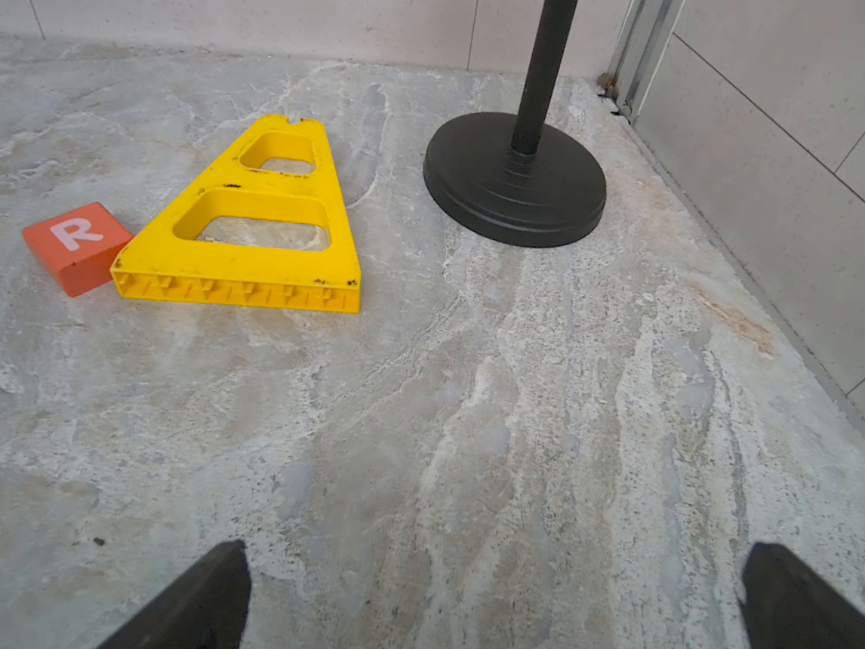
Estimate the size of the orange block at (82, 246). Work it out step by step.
Real span ≈ 3.5 cm
Opposite edges: (65, 213), (101, 283)
Span in the image = sqrt((101 - 65)^2 + (283 - 213)^2) = 79 px
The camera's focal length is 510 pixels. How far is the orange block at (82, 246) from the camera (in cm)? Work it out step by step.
Distance from the camera = focal length * real span / span in the image = 510 * 3.5 / 79 = 22.6 cm
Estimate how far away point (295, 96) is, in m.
0.362
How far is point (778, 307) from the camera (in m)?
0.343
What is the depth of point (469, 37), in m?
0.439
